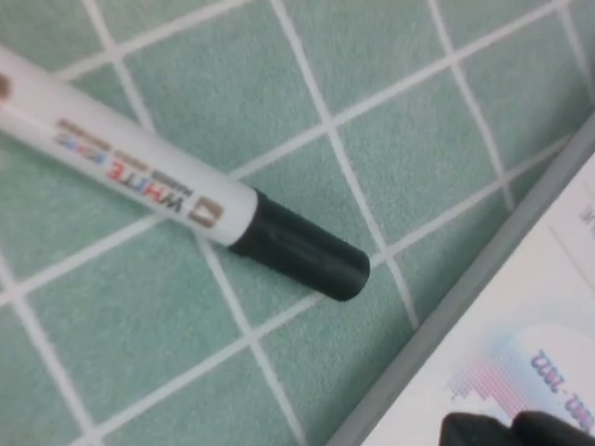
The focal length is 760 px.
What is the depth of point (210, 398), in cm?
19.4
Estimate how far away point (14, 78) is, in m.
0.164
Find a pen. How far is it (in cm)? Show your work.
Pixel: (104, 176)
Edge pixels: (77, 170), (109, 108)
Span in the image = sqrt((109 - 77)^2 + (170 - 108)^2) = 70 px
Actual span: about 1.6 cm
Distance from the camera = focal length * actual span / span in the image = 760 * 1.6 / 70 = 17.4 cm
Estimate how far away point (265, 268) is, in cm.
20.2
